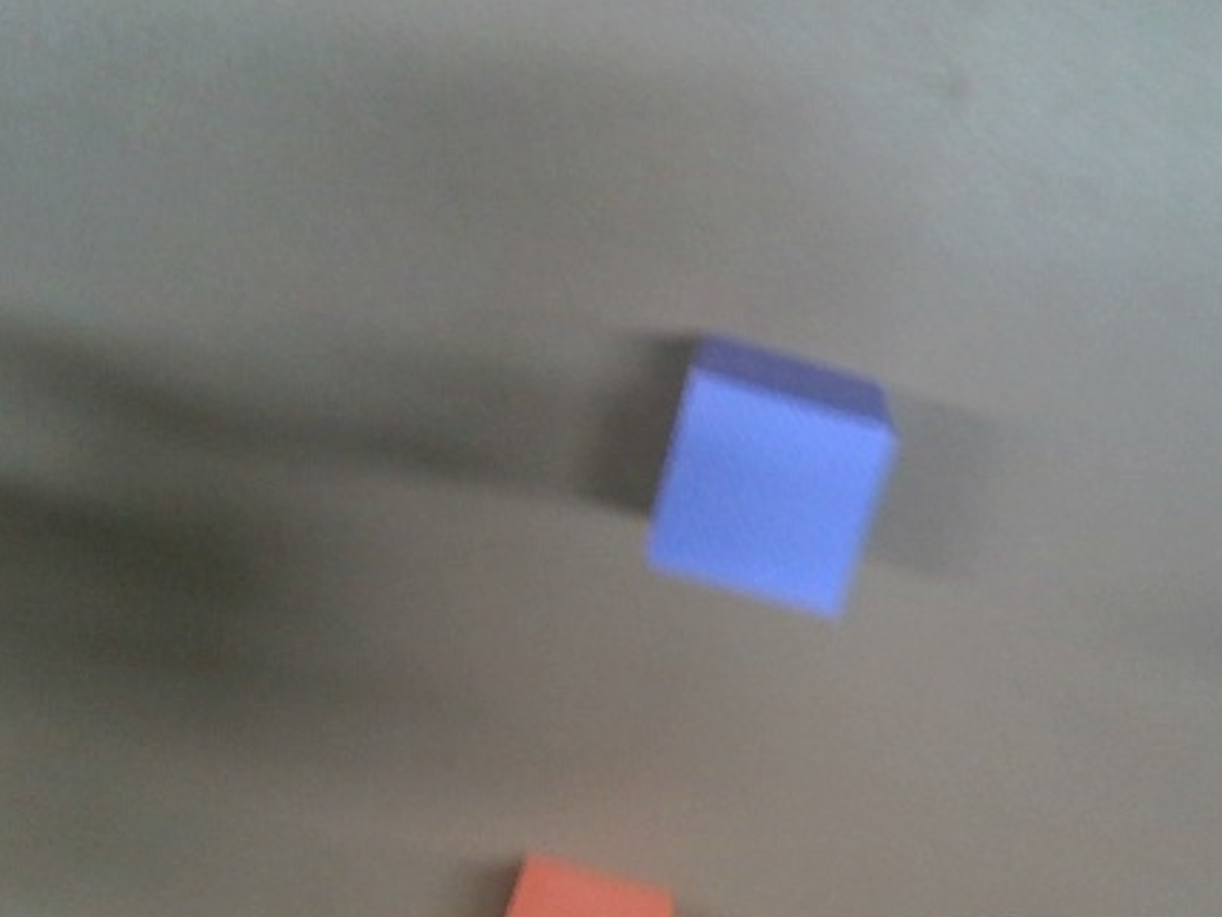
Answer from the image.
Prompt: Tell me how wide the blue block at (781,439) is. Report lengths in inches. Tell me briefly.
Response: Roughly 2.4 inches.

